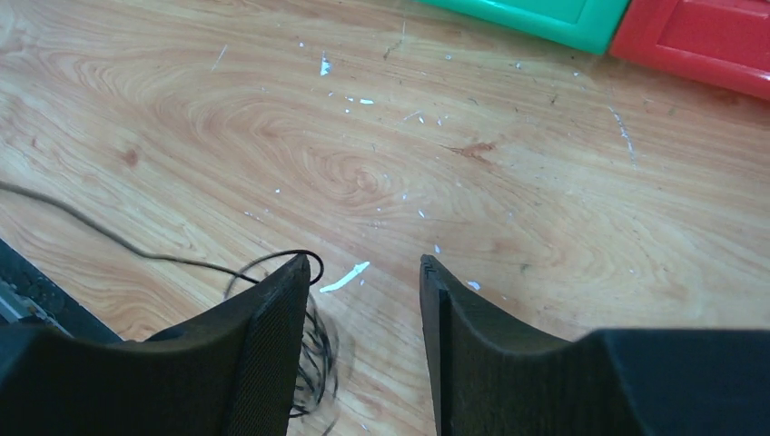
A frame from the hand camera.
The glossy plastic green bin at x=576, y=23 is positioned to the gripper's right.
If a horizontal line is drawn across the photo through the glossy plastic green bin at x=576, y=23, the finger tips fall below it.
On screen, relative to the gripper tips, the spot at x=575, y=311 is lower.
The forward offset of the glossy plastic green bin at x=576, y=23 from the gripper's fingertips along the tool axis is 3.6 in.
